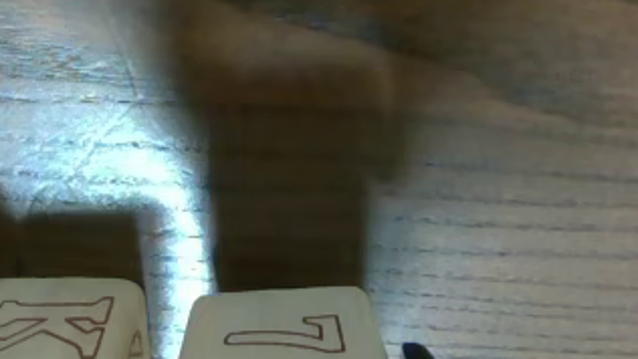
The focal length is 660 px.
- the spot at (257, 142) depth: 11.1 centimeters
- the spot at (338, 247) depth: 12.1 centimeters
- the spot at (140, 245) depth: 11.7 centimeters
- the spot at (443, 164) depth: 11.6 centimeters
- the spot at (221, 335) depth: 9.6 centimeters
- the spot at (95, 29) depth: 10.1 centimeters
